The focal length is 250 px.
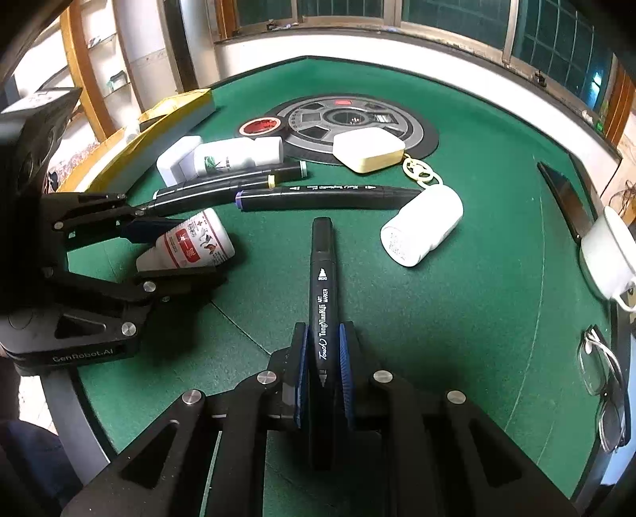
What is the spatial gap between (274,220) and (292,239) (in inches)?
0.92

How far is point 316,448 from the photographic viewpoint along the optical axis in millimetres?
89

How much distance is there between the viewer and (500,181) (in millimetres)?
205

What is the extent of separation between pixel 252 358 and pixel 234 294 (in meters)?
0.041

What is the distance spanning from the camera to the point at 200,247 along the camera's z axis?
5.14 inches

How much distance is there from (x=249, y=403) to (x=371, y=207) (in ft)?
0.503

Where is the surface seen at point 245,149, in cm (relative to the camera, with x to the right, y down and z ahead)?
(-6.3, -10.3, 18.4)

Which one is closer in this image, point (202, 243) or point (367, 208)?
point (202, 243)

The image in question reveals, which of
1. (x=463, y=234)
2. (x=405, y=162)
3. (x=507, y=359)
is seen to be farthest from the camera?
(x=405, y=162)

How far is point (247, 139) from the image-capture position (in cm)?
18.9

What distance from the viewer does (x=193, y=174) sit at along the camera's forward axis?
0.646ft

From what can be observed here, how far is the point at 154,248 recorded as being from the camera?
0.416 ft

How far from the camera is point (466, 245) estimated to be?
0.159m

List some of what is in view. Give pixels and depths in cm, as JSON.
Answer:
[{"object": "black marker", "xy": [323, 294], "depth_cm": 12.7}, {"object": "green table", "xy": [477, 318], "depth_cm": 12.9}]

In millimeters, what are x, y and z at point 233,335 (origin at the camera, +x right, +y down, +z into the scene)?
(-49, 37, 130)

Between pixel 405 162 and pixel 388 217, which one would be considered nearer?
pixel 388 217

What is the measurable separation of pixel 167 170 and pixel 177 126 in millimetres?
141

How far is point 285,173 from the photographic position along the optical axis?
19.0 cm
